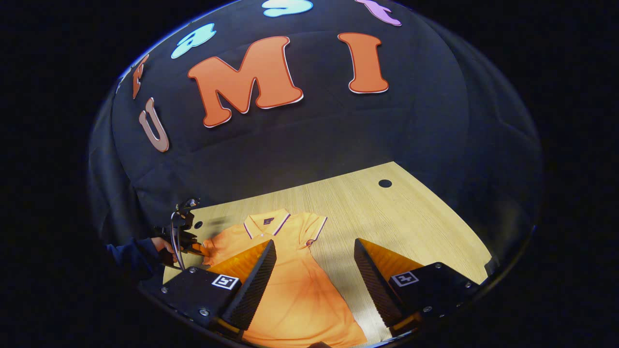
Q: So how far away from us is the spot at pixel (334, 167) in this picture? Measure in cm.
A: It's 63.8 centimetres away.
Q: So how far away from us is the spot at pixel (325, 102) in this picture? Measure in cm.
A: It's about 44.8 centimetres away.
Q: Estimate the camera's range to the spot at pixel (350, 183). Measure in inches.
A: Close to 24.4 inches.
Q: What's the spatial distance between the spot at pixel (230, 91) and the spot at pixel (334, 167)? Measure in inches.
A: Somewhere around 20.2 inches.
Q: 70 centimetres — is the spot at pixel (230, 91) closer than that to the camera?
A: Yes.
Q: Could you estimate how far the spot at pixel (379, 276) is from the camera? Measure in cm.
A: Maybe 7.7 centimetres.
